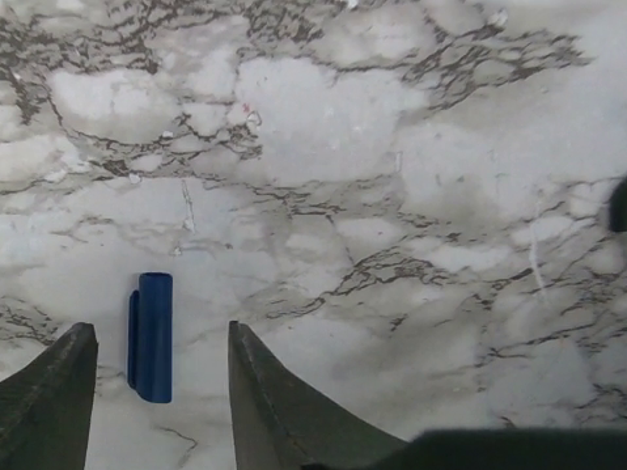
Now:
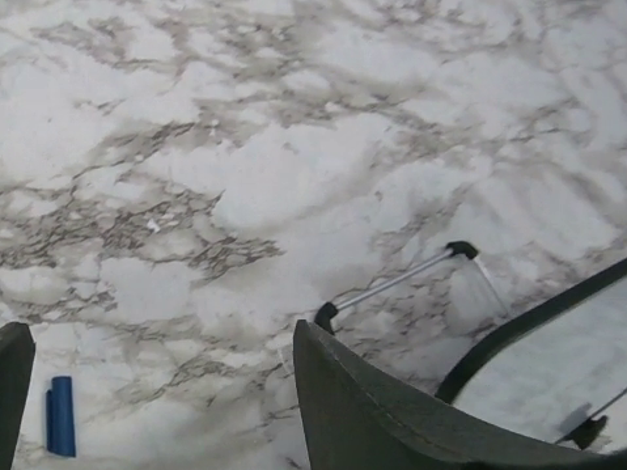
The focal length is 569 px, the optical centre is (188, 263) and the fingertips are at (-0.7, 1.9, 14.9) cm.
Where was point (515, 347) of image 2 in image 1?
out of view
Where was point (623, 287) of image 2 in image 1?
out of view
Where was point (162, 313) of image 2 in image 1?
[340, 169]
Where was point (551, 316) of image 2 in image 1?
out of view
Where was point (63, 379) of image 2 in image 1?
[159, 276]
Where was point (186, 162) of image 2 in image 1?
out of view
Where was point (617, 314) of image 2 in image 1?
out of view
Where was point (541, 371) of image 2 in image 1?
out of view
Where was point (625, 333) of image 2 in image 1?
out of view
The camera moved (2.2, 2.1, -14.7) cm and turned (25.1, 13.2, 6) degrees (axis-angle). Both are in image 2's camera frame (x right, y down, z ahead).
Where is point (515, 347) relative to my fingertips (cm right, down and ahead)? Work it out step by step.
In image 1: out of view, so can't triangulate
Estimated depth ~ 17.6 cm
Right of the camera = (x - centre x) * depth / focal length = (515 - 188) * 17.6 / 569 = 10.1 cm
Down from the camera = (y - centre y) * depth / focal length = (347 - 263) * 17.6 / 569 = 2.6 cm
From the fingertips = (right, down, depth) - fingertips = (10.1, 2.6, 17.6) - (-0.7, 1.9, 14.9) = (10.8, 0.7, 2.7) cm
Would closing now pinch that exact spot? no
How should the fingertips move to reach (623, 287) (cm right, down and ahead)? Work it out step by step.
In image 1: out of view, so can't triangulate
Estimated depth ~ 20.5 cm
Right of the camera ~ 15.9 cm
Down from the camera ~ 0.9 cm
From the fingertips = (right, down, depth) - fingertips = (15.9, 0.9, 20.5) - (-0.7, 1.9, 14.9) = (16.6, -1.0, 5.6) cm
Would closing now pinch that exact spot? no
